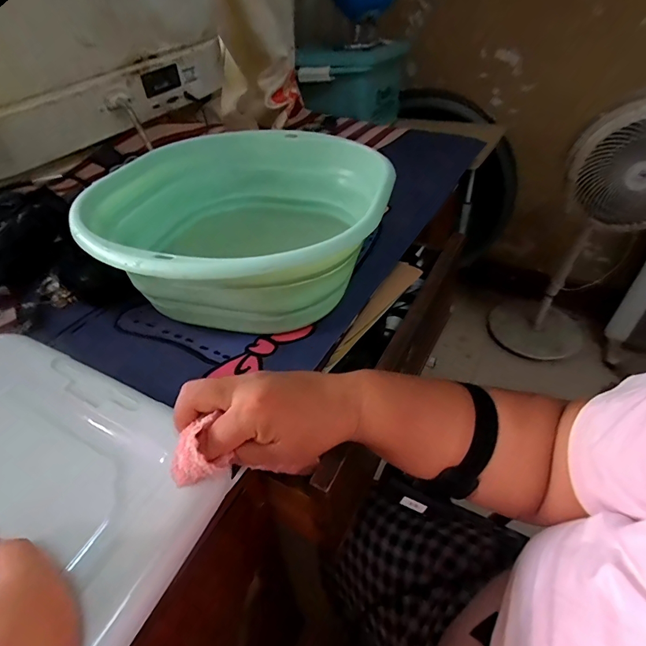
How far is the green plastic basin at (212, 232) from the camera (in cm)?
50.8
